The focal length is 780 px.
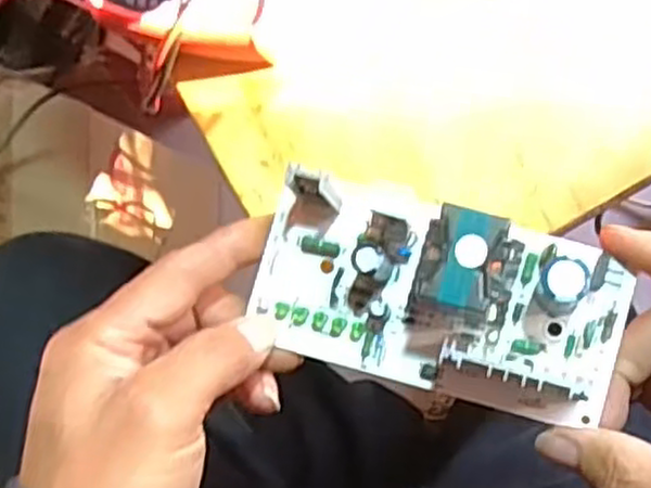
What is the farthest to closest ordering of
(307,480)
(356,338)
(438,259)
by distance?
(307,480)
(356,338)
(438,259)

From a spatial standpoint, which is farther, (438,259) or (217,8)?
(217,8)

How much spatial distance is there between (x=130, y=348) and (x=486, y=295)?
13.2cm

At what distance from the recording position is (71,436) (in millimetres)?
269

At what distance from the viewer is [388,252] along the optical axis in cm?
31.4

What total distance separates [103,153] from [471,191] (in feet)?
1.464

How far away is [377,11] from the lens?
13.79 inches

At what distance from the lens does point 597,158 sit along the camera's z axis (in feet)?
1.074

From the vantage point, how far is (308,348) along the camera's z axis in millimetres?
317

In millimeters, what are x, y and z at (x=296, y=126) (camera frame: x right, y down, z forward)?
(-10, -51, 362)

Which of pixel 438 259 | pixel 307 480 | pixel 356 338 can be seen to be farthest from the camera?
pixel 307 480

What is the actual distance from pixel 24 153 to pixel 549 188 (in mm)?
415

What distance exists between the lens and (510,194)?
33.3cm

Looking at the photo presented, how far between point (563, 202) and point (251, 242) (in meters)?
0.133

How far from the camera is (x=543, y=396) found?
0.294 metres

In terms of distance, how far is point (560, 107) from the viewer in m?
0.333

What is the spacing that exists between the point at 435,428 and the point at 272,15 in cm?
45.5

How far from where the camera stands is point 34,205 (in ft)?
2.087

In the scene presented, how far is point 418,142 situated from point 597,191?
0.081 m

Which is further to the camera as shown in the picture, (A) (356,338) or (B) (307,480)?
(B) (307,480)

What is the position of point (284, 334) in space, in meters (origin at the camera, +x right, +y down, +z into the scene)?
(-0.015, 0.038, 0.320)

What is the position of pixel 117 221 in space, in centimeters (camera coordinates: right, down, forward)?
(-17.3, -1.6, 71.5)
